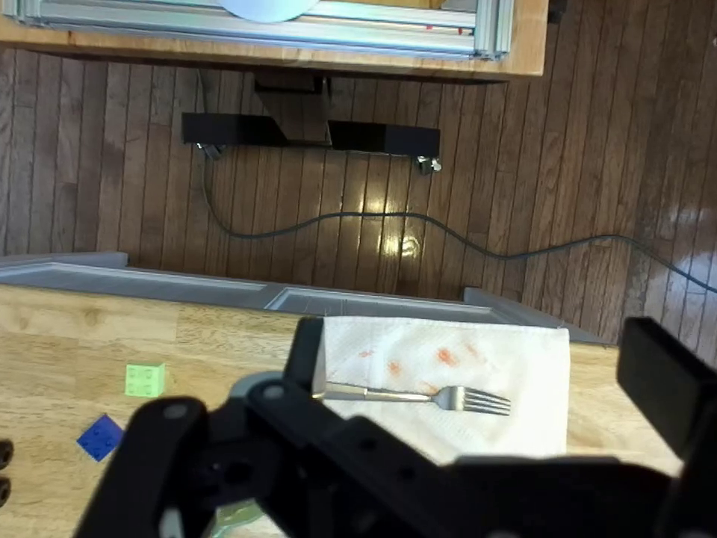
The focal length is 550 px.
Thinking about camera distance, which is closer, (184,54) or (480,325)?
(480,325)

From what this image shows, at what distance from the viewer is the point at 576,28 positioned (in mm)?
1430

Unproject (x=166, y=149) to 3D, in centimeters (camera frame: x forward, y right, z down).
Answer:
(143.5, -49.7, -31.0)

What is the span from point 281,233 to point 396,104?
1.490ft

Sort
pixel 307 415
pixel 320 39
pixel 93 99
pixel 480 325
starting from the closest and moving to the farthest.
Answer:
1. pixel 307 415
2. pixel 480 325
3. pixel 320 39
4. pixel 93 99

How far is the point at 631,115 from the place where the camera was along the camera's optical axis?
1.449m

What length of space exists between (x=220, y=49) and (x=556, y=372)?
1.671ft

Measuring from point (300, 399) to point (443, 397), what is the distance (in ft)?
1.542

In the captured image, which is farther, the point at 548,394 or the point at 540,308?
the point at 540,308

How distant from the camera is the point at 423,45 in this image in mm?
604

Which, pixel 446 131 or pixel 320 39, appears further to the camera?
pixel 446 131

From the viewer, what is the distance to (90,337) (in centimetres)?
56.7

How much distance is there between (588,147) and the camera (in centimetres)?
145.3

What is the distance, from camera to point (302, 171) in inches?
56.77

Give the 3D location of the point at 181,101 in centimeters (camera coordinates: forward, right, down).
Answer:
(142.5, -45.4, -43.0)

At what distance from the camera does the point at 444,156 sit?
144.7 cm

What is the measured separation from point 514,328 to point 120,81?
4.176 ft

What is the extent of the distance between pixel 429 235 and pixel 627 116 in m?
0.614

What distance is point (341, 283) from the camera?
4.814ft

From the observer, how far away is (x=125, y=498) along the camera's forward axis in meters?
0.087

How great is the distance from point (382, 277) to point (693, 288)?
855mm

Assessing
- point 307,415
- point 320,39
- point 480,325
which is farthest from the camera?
point 320,39

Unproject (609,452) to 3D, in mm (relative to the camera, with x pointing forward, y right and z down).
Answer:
(579, 268, 197)
